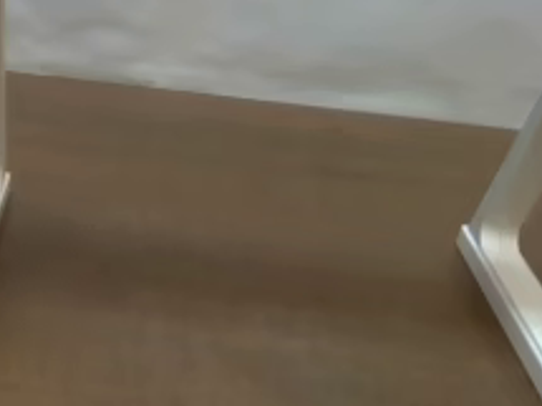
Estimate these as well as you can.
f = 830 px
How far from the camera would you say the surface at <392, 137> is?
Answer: 63 centimetres, roughly.
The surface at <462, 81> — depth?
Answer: I'd estimate 66 centimetres.
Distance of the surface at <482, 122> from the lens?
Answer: I'd say 67 centimetres.
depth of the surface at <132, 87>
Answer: Depth: 62 centimetres.
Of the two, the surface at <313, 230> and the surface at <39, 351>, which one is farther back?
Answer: I think the surface at <313, 230>.
